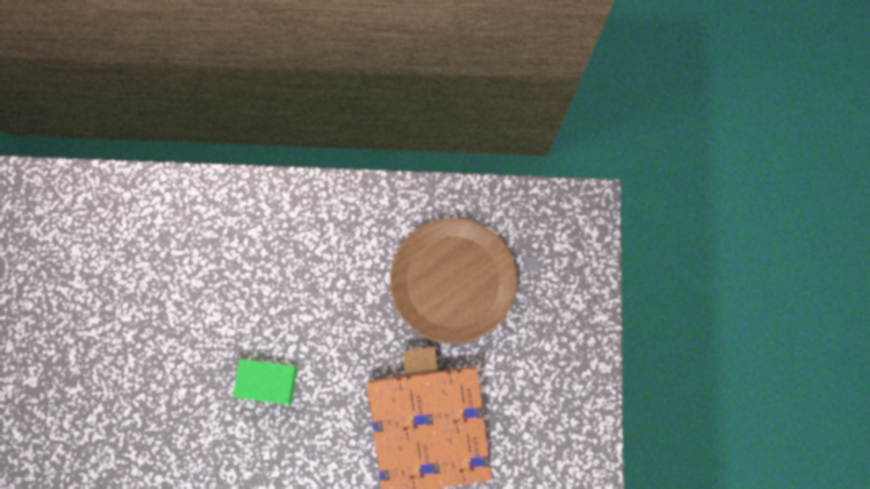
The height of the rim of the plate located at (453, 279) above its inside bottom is 0.013 meters.
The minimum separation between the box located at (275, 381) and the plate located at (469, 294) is 0.165 meters.
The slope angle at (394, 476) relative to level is 16°.
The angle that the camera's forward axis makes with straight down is 12°.
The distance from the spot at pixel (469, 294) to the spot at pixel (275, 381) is 0.304 meters.
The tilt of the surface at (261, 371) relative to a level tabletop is 0°.
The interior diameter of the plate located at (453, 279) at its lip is 0.180 meters.
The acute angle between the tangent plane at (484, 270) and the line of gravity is 90°.
